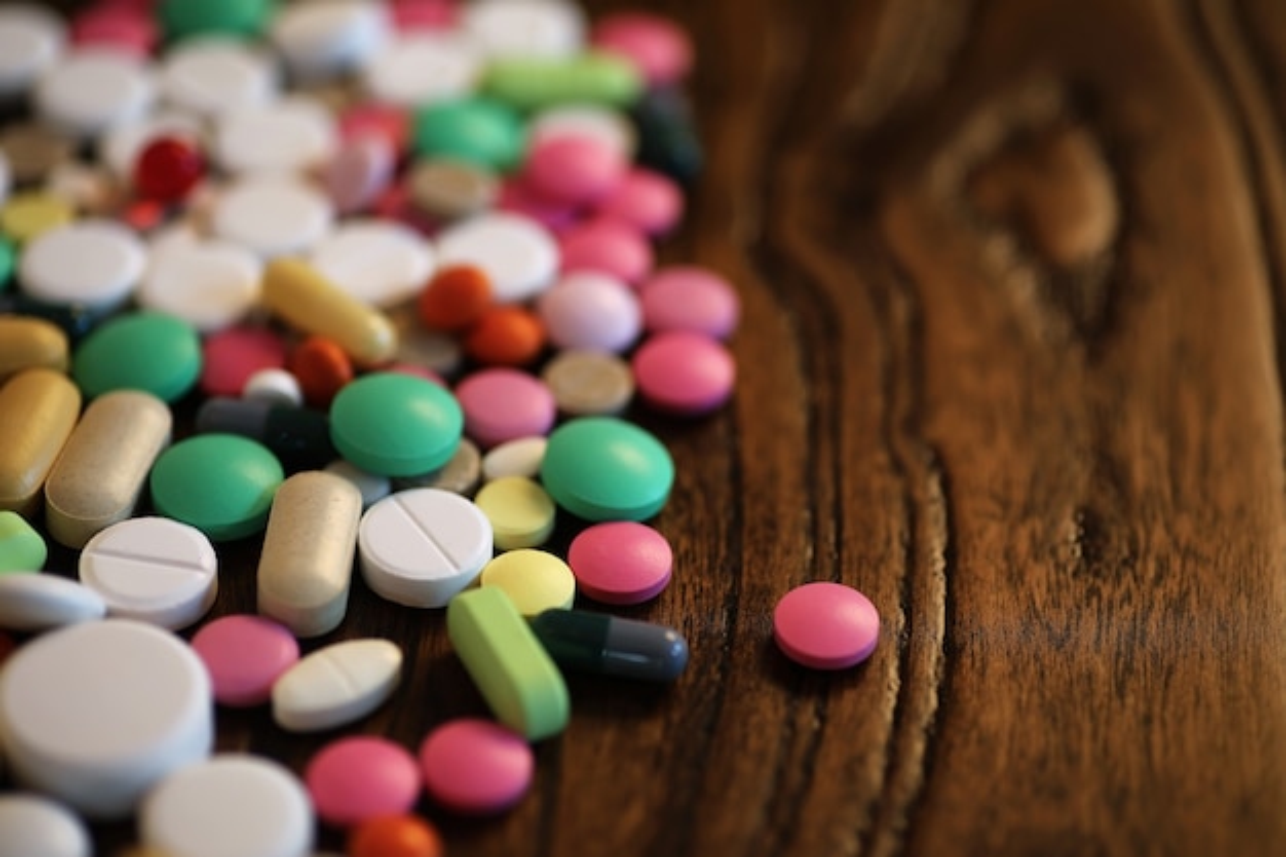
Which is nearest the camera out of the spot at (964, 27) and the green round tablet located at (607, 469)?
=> Looks like the green round tablet located at (607, 469).
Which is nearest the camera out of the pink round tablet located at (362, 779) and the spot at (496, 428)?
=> Looks like the pink round tablet located at (362, 779).
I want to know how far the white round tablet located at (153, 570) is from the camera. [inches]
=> Looks like 7.3 in.
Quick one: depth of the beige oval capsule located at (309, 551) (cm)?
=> Roughly 18.6 cm.
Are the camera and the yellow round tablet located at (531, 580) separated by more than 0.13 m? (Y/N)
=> Y
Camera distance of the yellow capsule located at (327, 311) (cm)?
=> 20.8 cm, roughly.
